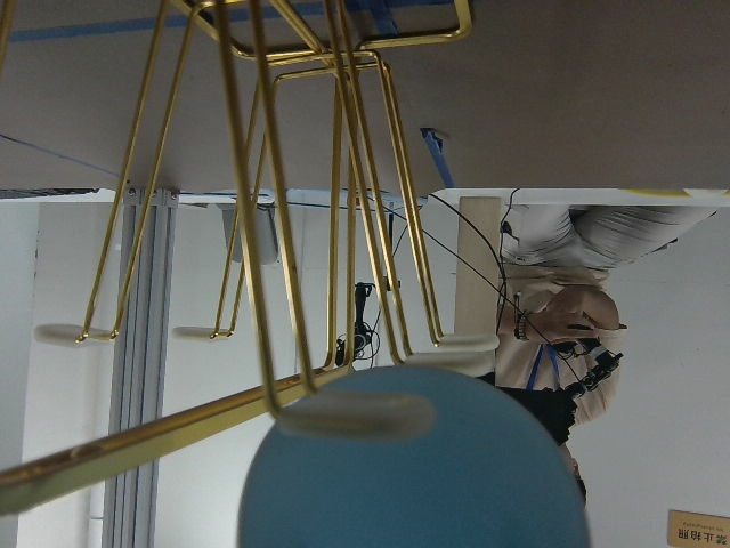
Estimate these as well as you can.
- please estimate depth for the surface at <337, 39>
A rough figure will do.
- Approx. 21 cm
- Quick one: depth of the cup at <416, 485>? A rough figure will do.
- Approx. 16 cm
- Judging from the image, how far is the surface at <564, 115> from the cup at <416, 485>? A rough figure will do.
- Approx. 30 cm
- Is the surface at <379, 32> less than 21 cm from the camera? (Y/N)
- N
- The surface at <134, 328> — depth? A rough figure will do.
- Approx. 70 cm
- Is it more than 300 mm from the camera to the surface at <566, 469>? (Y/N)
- N
